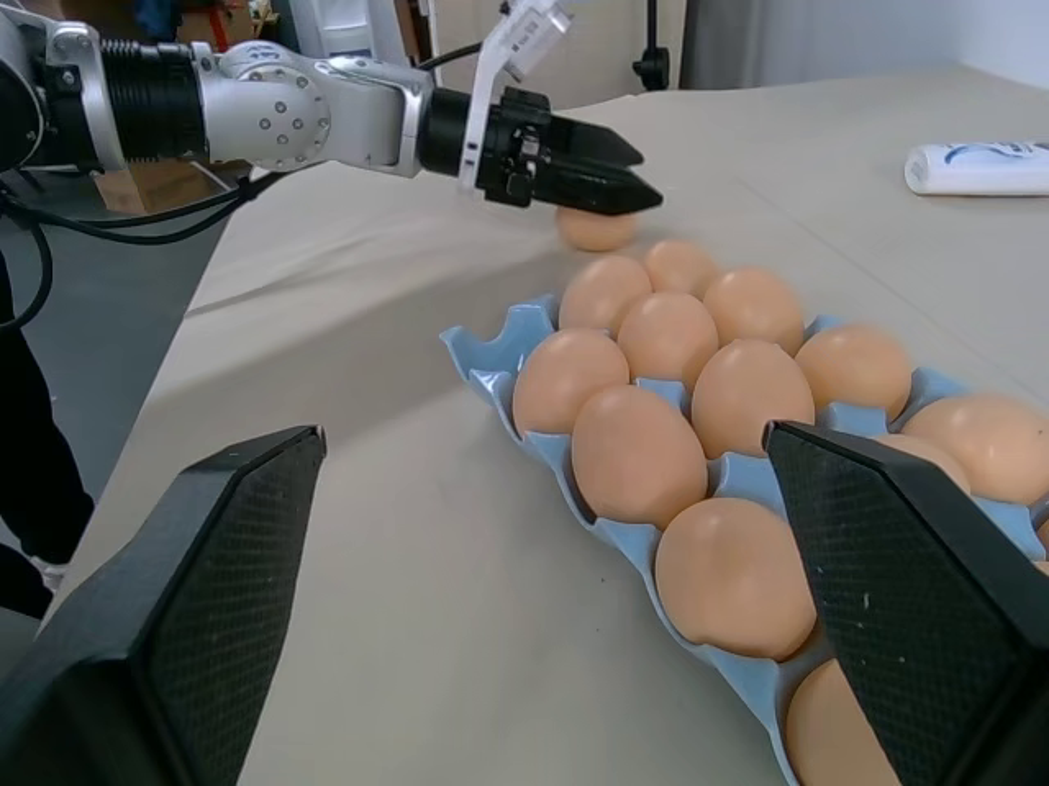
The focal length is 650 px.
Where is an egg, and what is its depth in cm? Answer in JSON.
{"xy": [640, 462], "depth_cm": 19.9}
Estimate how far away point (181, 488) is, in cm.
7.3
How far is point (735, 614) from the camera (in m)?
0.162
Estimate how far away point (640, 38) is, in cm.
97.8
